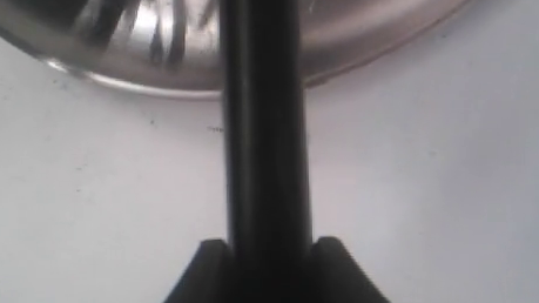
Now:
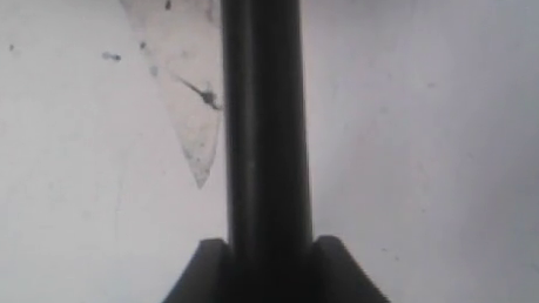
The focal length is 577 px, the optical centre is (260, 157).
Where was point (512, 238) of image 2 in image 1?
[487, 270]
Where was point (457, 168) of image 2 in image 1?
[446, 219]
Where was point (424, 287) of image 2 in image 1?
out of view
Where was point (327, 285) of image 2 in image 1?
on the gripper
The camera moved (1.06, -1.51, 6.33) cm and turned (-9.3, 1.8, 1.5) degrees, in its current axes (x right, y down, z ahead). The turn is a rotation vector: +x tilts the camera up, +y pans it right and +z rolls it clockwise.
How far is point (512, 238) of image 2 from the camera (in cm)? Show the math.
In image 1: (487, 270)
Lens distortion: small
Without the rotation = (487, 270) rotated by (9.3, -1.8, -1.5) degrees = (464, 169)
Parallax in y = 169 - 238 = -69 px
Pixels from centre = 169 - 157 = 12 px
Depth = (focal length * move down - pixels from centre * move ahead) / parallax = (577 * (-1.51) - 12 * 6.33) / (-69) = (-871.27 - 75.96) / (-69) = -947.23 / (-69) = 13.7 cm
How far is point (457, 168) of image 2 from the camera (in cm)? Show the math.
In image 1: (446, 219)
Lens distortion: small
Without the rotation = (446, 219) rotated by (9.3, -1.8, -1.5) degrees = (426, 120)
Parallax in y = 120 - 168 = -48 px
Pixels from centre = 120 - 157 = -37 px
Depth = (focal length * move down - pixels from centre * move ahead) / parallax = (577 * (-1.51) - (-37) * 6.33) / (-48) = (-871.27 - (-234.21)) / (-48) = -637.06 / (-48) = 13.3 cm
